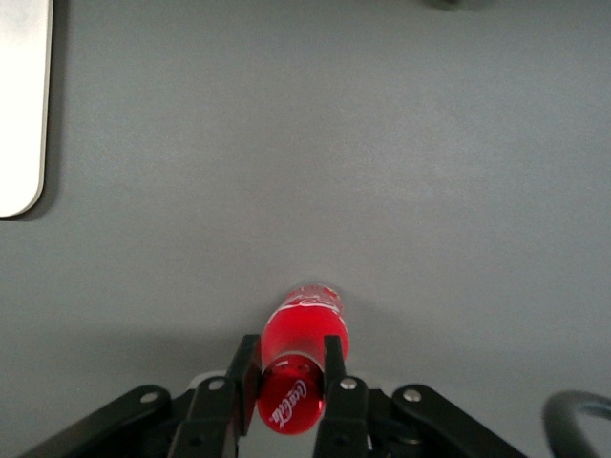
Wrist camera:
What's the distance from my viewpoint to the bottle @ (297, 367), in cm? 14.5
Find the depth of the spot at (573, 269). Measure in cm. 32.1
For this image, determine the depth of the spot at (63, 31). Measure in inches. 13.4
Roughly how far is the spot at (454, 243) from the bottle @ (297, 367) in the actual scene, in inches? 9.0
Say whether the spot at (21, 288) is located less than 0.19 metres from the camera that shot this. No.
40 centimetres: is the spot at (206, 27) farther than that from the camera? No.
